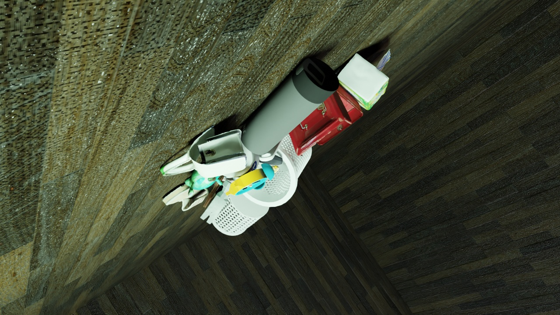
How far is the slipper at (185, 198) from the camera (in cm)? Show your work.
Edges: (162, 201), (208, 192)
Real size across the line of sight ≈ 13.7 cm
Size in the image = sqrt((208 - 162)^2 + (201 - 192)^2) = 47 px
Focal length ≈ 400 px
Distance = focal length * real size / size in the image = 400 * 13.7 / 47 = 116.6 cm
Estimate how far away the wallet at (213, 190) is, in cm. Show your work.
Edges: (223, 176), (203, 207)
Real size across the line of sight ≈ 10.8 cm
Size in the image = sqrt((223 - 203)^2 + (207 - 176)^2) = 37 px
Distance = focal length * real size / size in the image = 400 * 10.8 / 37 = 116.8 cm
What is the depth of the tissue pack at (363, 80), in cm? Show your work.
Edges: (362, 57), (362, 108)
Real size across the line of sight ≈ 13.1 cm
Size in the image = 108 - 57 = 51 px
Distance = focal length * real size / size in the image = 400 * 13.1 / 51 = 102.7 cm
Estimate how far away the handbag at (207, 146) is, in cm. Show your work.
Edges: (161, 167), (244, 173)
Real size across the line of sight ≈ 16.9 cm
Size in the image = sqrt((244 - 161)^2 + (173 - 167)^2) = 83 px
Distance = focal length * real size / size in the image = 400 * 16.9 / 83 = 81.4 cm
